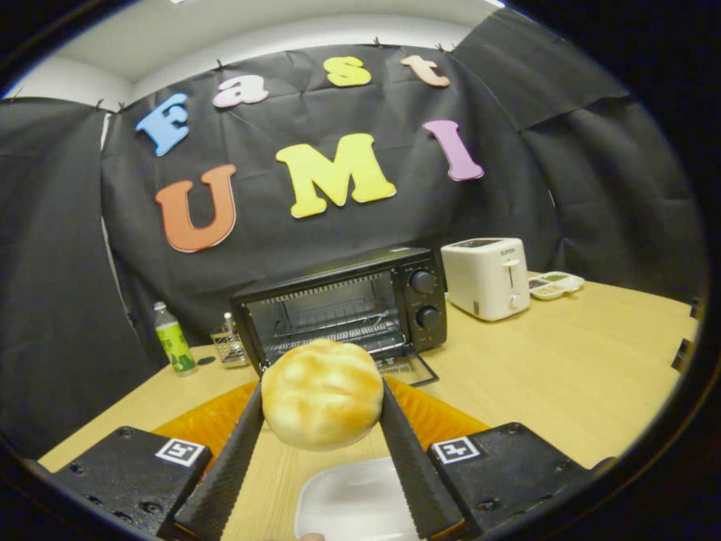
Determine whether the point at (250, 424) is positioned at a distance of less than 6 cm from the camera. no
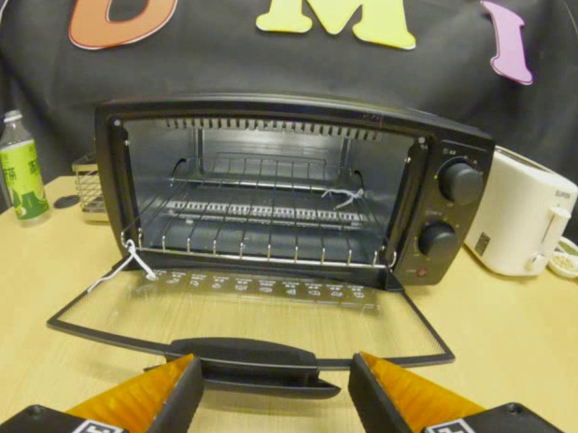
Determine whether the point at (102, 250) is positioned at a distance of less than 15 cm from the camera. no
